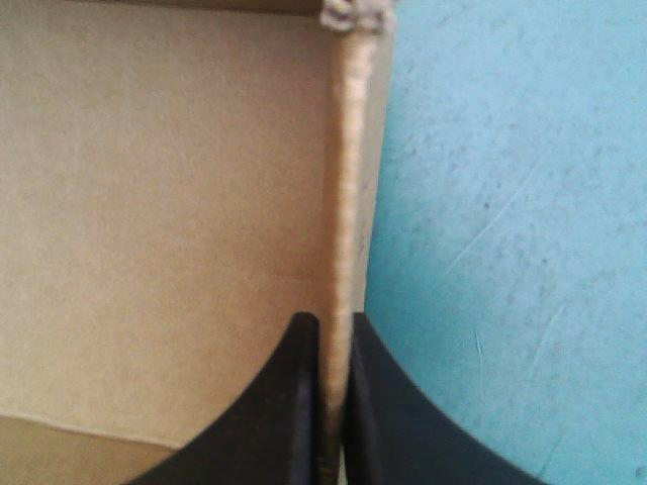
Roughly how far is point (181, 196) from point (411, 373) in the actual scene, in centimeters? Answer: Best guess: 11.6 cm.
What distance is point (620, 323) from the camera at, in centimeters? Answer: The camera is 19.2 cm from point (620, 323).
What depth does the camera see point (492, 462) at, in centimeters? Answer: Close to 6.4 cm.
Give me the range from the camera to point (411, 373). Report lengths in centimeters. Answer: It's about 20.3 cm away.
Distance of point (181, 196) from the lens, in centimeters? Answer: I'd say 19.3 cm.
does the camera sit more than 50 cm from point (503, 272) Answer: nope
